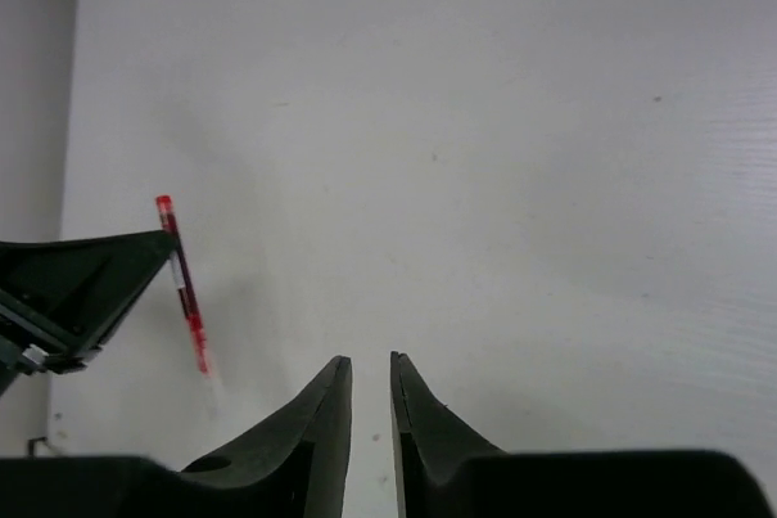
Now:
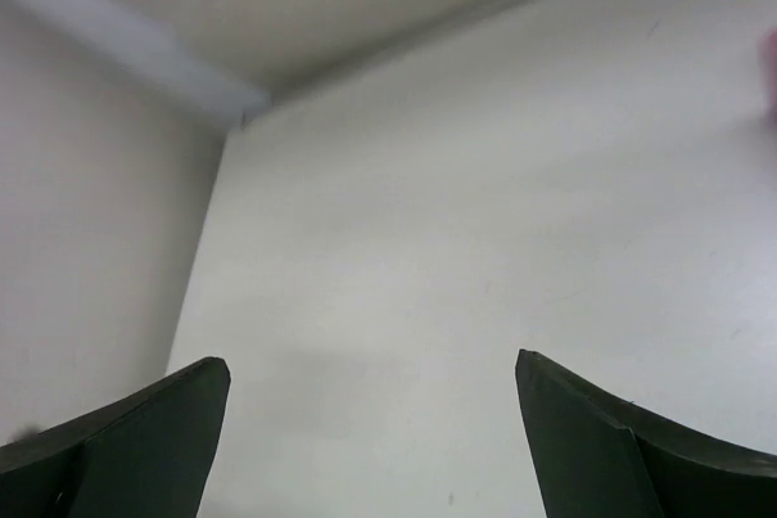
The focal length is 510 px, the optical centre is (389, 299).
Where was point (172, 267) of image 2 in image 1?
[49, 110]
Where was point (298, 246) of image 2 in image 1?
[184, 88]
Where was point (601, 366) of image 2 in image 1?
[572, 308]
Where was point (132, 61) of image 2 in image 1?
out of view
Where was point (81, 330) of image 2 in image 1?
out of view
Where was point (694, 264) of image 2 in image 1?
[740, 160]
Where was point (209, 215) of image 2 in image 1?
[79, 35]
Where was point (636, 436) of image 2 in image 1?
on the gripper
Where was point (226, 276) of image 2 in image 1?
[108, 128]
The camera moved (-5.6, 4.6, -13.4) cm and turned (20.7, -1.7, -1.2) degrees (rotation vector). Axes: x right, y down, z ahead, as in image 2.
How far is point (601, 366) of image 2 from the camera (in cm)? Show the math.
Same point in image 1: (572, 308)
Lens distortion: small
Corrected for the turn = (572, 308) rotated by (-20.7, 1.7, 1.2) degrees = (602, 508)
Parallax in y = 508 - 366 = 142 px
Pixels from centre = 508 - 299 = 209 px
Depth = (focal length · move down - pixels from centre · move ahead) / parallax = (510 · 4.6 - 209 · (-13.4)) / 142 = (2346 - (-2800.6)) / 142 = 5146.6 / 142 = 36.2 cm
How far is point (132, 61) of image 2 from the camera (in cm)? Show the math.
Same point in image 1: out of view, so can't triangulate
Estimated depth ≈ 80.5 cm
